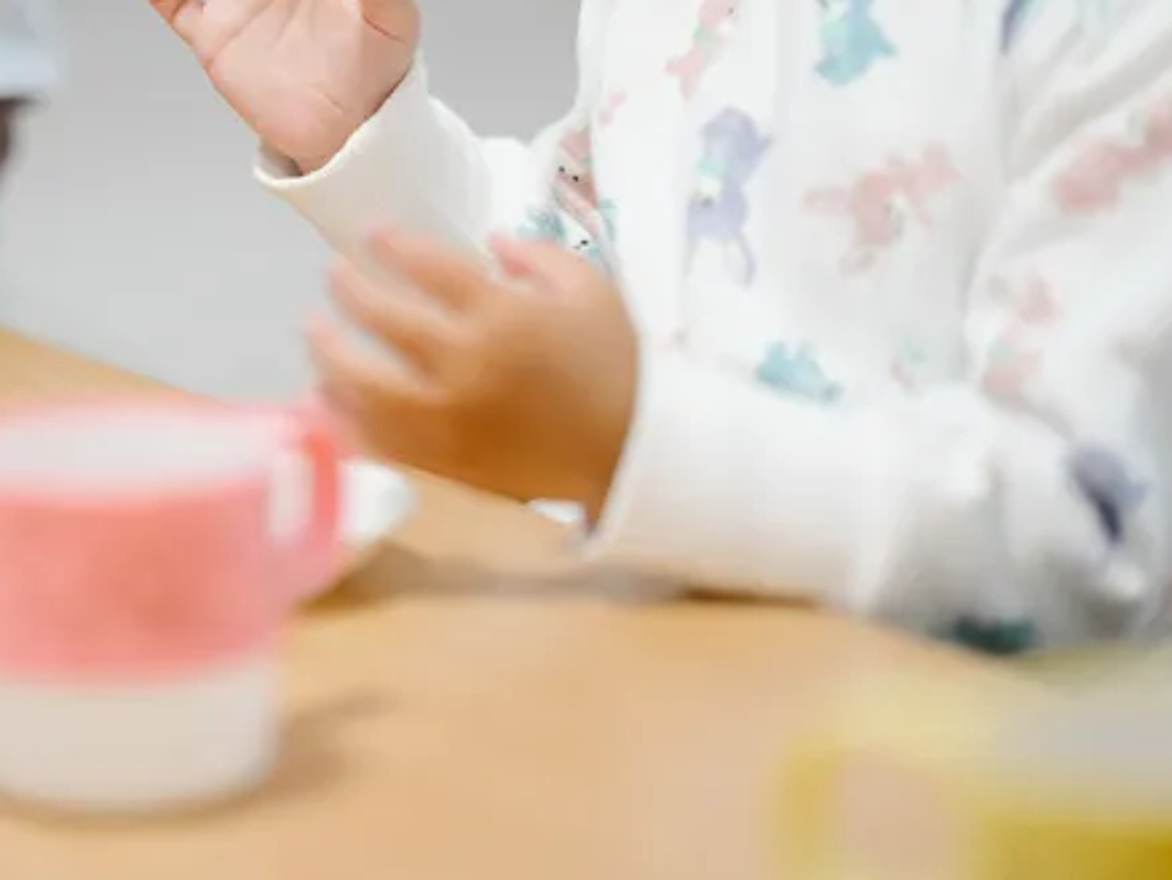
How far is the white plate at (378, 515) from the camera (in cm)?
96.1
